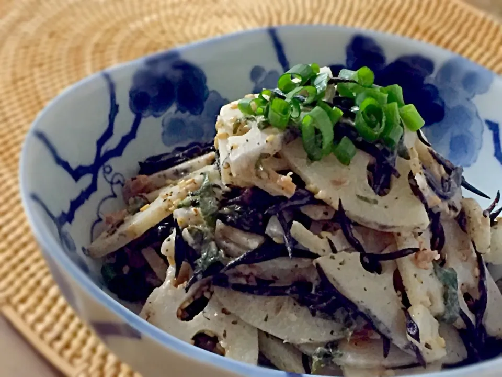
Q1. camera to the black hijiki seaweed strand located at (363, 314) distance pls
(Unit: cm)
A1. 21.6 cm

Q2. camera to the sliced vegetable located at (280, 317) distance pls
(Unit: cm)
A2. 22.1 cm

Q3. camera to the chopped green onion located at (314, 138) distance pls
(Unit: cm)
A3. 21.8 cm

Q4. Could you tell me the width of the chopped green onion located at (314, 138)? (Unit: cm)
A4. 0.8 cm

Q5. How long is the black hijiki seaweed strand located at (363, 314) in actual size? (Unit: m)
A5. 0.039 m

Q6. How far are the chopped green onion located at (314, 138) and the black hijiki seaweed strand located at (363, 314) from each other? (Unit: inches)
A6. 1.9 in

